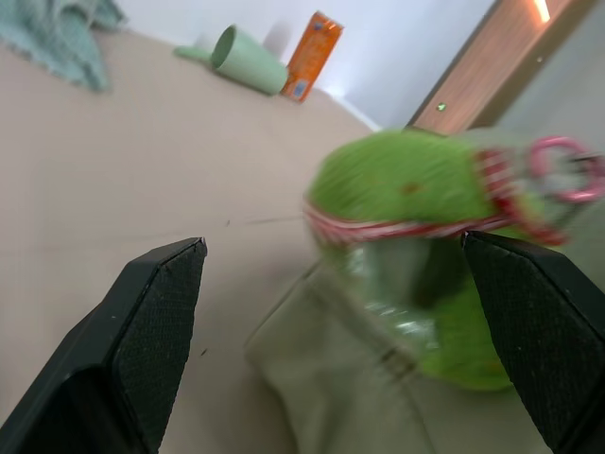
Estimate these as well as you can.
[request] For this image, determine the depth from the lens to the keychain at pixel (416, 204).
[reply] Around 4.0 in.
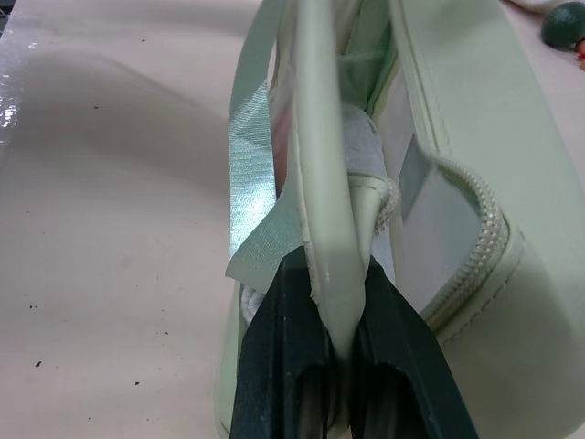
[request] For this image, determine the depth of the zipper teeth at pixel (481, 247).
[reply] Around 2.9 in.
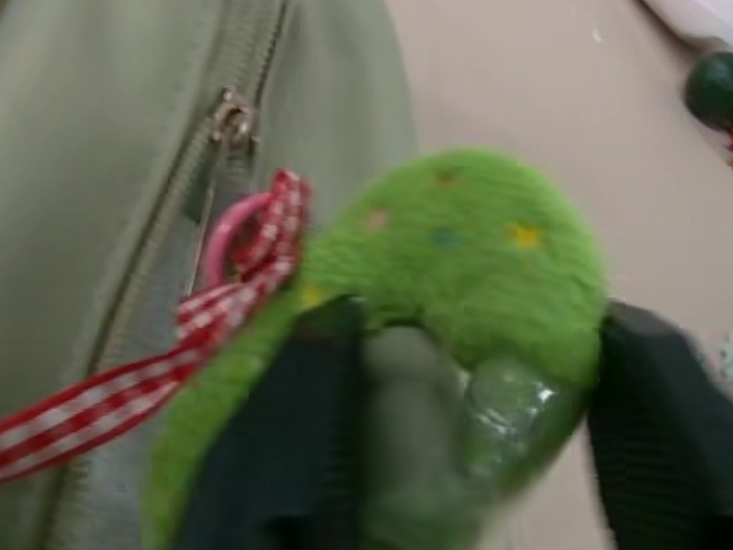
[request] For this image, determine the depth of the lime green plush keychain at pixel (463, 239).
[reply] Around 3.6 in.
